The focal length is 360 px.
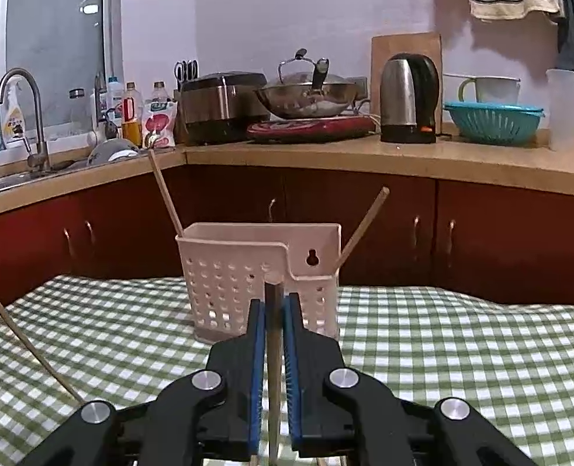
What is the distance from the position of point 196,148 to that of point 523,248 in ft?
3.028

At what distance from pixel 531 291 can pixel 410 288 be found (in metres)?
0.264

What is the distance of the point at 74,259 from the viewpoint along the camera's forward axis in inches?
30.70

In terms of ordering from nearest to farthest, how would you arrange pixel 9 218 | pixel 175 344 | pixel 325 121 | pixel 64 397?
pixel 64 397 < pixel 175 344 < pixel 9 218 < pixel 325 121

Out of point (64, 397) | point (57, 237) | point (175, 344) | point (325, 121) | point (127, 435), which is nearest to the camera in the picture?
point (127, 435)

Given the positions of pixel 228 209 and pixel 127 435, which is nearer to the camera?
pixel 127 435

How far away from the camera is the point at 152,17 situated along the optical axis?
54.82 inches

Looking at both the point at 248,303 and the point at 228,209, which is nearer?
the point at 248,303

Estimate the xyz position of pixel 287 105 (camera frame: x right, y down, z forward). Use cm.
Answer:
(0.3, -36.6, 99.3)

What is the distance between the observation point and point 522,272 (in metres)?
0.571

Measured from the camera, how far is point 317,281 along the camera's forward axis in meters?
0.379

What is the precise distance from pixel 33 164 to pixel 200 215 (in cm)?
63.2

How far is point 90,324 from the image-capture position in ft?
1.579

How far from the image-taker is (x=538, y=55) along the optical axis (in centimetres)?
80.7

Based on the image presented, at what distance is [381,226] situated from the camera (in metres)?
0.727

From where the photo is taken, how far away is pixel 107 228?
0.853 meters

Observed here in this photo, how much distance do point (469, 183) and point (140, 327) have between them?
59.9cm

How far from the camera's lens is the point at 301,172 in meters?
0.808

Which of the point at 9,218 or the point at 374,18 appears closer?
the point at 9,218

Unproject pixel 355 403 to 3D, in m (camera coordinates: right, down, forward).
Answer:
(0.014, 0.035, 0.067)

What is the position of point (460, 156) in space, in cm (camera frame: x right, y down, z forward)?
(33.8, -14.6, 63.1)

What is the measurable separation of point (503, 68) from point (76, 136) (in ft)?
5.161

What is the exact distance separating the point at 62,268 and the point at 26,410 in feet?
1.774
